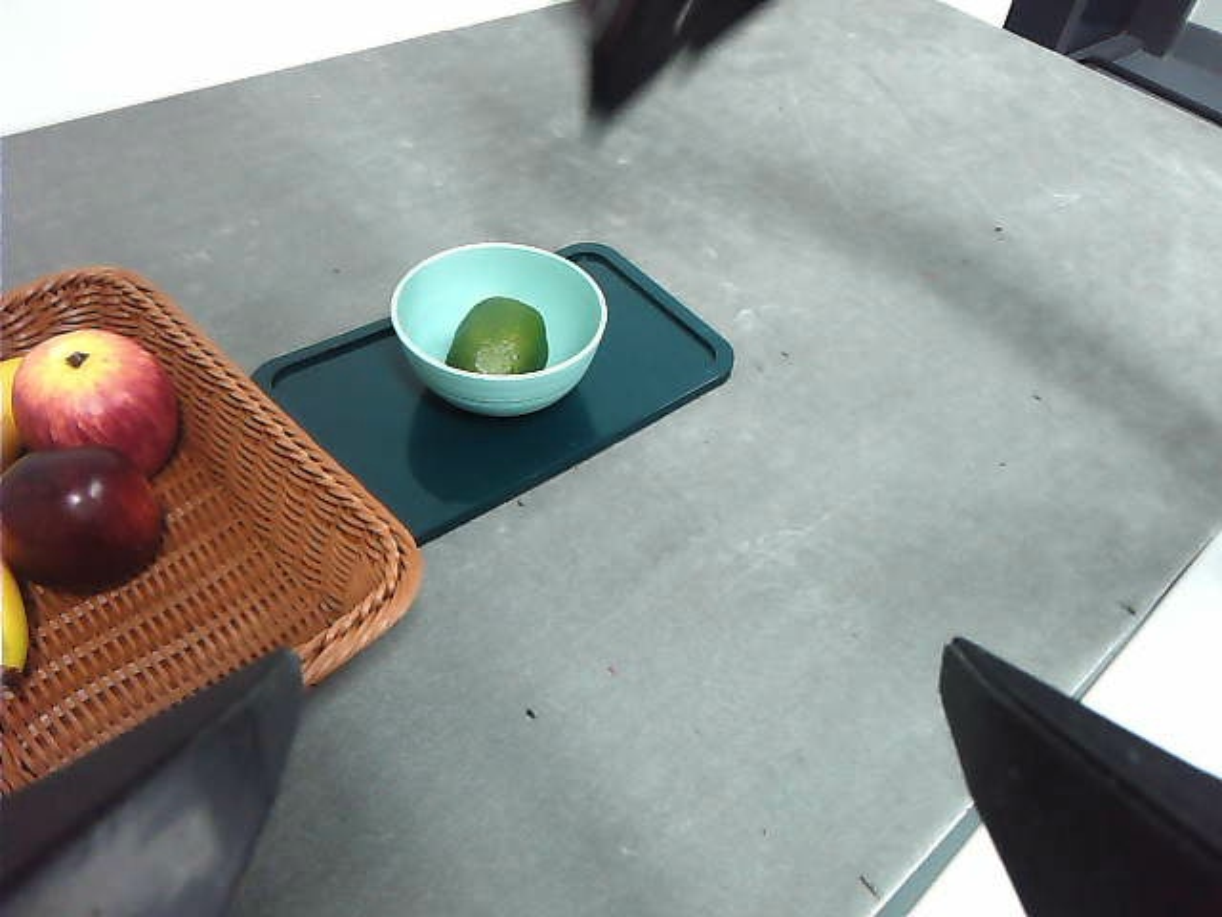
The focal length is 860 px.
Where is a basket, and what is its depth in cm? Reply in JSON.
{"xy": [251, 554], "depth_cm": 42.9}
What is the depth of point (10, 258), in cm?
58.0
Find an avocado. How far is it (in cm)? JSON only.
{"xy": [499, 335], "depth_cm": 50.4}
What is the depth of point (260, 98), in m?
0.747
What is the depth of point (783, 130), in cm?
78.8
